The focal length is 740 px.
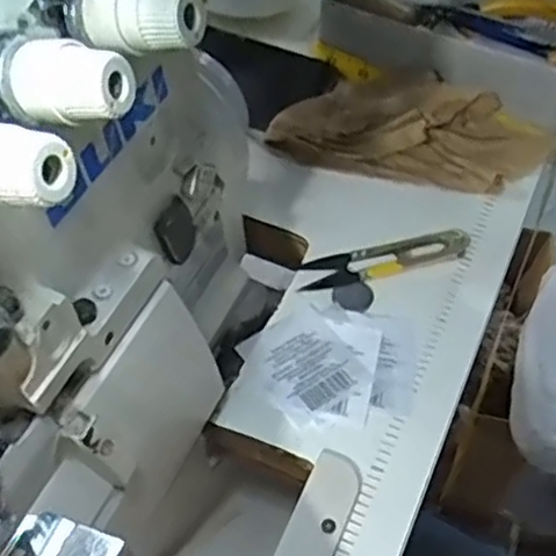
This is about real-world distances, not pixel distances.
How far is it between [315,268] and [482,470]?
0.79m

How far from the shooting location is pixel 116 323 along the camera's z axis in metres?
0.29

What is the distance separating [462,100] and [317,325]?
188 mm

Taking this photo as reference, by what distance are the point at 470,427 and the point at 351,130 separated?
48.6 cm

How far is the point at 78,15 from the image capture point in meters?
0.23

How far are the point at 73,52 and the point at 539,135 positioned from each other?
0.37 meters

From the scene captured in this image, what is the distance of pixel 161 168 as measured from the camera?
31.7 cm

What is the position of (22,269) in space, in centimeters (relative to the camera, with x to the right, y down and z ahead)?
(-8.3, -0.2, 24.8)

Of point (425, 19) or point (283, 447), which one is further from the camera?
point (425, 19)

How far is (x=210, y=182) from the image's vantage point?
13.67 inches

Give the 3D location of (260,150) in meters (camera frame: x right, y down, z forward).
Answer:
(-0.011, -0.084, 0.495)

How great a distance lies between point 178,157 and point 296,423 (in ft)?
0.46

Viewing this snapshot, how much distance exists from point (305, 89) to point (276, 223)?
0.15m

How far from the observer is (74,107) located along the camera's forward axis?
20.3 cm

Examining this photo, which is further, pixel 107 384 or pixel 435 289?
pixel 435 289

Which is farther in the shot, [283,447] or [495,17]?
[495,17]

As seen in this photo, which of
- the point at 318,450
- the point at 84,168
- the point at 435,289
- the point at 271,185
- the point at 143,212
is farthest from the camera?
the point at 271,185

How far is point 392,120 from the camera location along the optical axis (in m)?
0.47

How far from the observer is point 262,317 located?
412 mm

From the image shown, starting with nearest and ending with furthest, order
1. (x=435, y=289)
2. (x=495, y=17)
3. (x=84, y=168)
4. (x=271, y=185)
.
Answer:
(x=84, y=168), (x=435, y=289), (x=271, y=185), (x=495, y=17)

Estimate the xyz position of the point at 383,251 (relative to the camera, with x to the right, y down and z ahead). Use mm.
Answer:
(63, -16, 435)

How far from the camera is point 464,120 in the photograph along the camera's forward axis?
498 millimetres

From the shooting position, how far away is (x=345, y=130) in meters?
0.48
